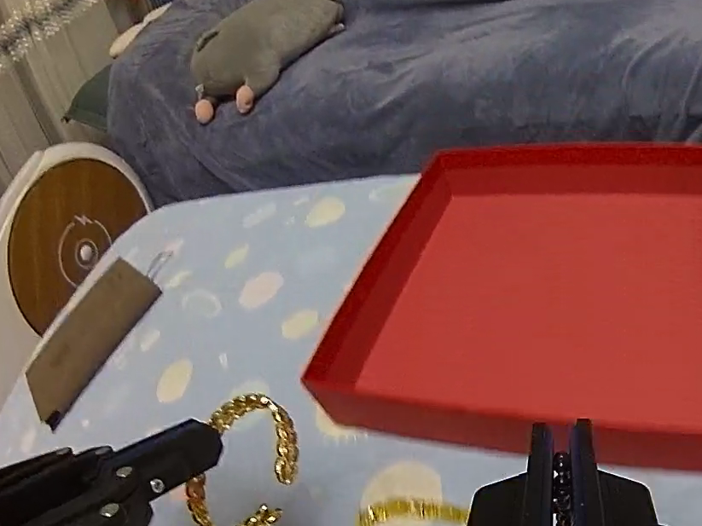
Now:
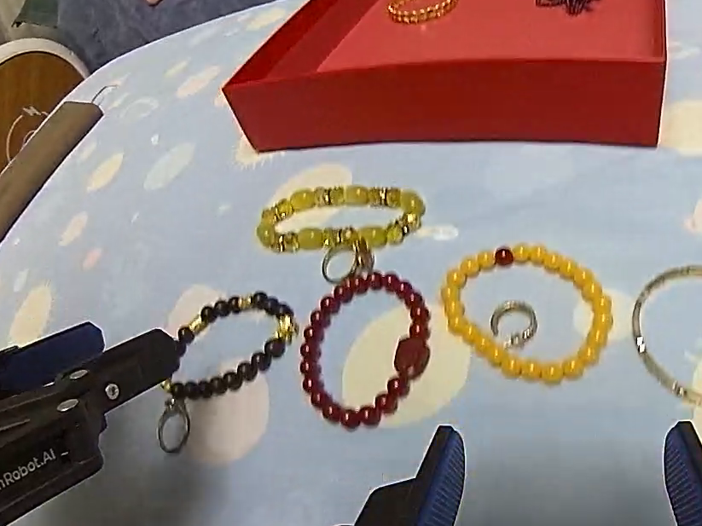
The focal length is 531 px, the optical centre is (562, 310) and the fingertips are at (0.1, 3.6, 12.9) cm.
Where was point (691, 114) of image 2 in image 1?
out of view
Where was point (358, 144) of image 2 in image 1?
[440, 442]
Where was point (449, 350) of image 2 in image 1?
out of view
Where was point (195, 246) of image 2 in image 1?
out of view
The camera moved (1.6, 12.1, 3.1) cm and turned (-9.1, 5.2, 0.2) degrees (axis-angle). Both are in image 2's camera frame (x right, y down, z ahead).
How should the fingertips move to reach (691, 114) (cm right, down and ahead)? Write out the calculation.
Same point in image 1: out of view, so can't triangulate
Estimated depth ≈ 25.8 cm
Right of the camera ≈ 6.7 cm
Down from the camera ≈ -10.2 cm
From the fingertips = (right, down, depth) − fingertips = (6.7, -10.2, 25.8) − (0.1, 3.6, 12.9) = (6.6, -13.8, 12.9) cm
If I closed now, would that point be between the fingertips? no
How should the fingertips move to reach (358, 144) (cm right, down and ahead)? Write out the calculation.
Same point in image 1: (440, 442)
Lens distortion: too large to triangulate
Estimated depth ≈ 26.6 cm
Right of the camera ≈ -11.2 cm
Down from the camera ≈ -9.1 cm
From the fingertips = (right, down, depth) − fingertips = (-11.2, -9.1, 26.6) − (0.1, 3.6, 12.9) = (-11.3, -12.7, 13.7) cm
If I closed now, would that point be between the fingertips? no
